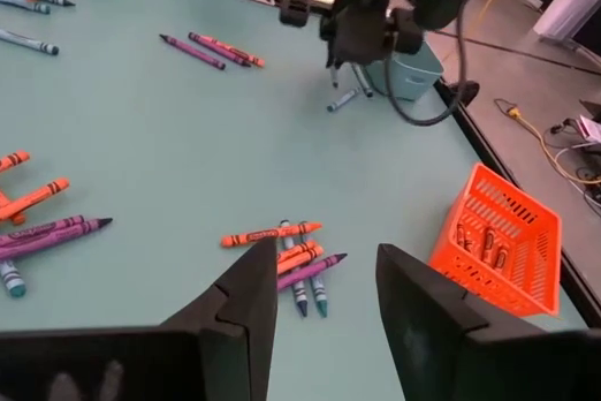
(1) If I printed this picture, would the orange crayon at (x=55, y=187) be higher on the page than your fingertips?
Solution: Yes.
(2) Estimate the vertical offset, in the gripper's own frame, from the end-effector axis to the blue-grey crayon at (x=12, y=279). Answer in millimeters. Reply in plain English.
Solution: It's 77 millimetres down.
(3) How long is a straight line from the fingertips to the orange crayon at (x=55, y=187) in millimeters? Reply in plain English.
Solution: approx 257 millimetres
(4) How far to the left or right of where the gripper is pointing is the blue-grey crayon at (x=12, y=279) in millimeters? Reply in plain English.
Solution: 192 millimetres to the left, roughly.
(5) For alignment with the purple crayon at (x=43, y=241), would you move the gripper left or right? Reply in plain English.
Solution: Confirmed: left.
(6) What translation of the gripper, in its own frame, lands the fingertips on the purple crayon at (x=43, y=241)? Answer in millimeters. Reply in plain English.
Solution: Move 186 millimetres to the left, 63 millimetres down and 132 millimetres forward.
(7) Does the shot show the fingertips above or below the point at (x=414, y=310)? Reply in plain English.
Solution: In the shot, the fingertips are above the point at (x=414, y=310).
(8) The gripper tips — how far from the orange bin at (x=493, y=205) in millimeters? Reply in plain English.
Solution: About 405 millimetres.
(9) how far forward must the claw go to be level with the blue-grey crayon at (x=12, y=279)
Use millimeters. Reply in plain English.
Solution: Roughly 106 millimetres ahead of the tips.
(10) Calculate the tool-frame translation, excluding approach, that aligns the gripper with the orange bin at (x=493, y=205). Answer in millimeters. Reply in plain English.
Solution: The sideways and vertical offset from the gripper's axis to the orange bin at (x=493, y=205) is 226 millimetres to the right and 111 millimetres down.
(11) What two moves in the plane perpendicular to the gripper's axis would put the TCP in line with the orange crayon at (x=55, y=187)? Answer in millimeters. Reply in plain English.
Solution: To line the gripper up with the orange crayon at (x=55, y=187) in its own frame, it should move 192 millimetres to the left and 36 millimetres down.
